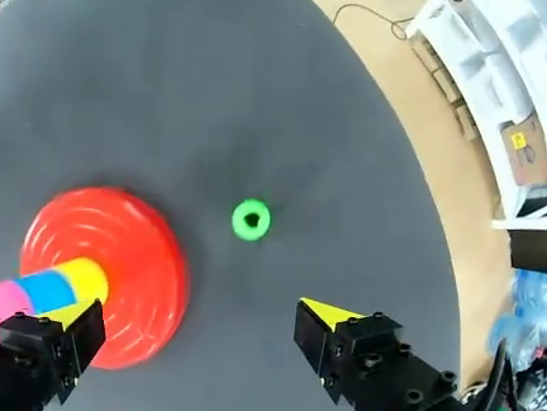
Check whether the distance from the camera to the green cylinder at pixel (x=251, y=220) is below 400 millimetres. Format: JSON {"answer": true}
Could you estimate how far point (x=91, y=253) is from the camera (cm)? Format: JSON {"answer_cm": 18.0}
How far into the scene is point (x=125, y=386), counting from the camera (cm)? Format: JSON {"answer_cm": 19.6}
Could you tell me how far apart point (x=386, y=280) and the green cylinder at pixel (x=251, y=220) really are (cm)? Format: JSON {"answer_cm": 15.7}
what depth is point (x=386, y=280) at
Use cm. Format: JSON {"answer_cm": 24.0}
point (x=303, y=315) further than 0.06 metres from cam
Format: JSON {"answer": true}
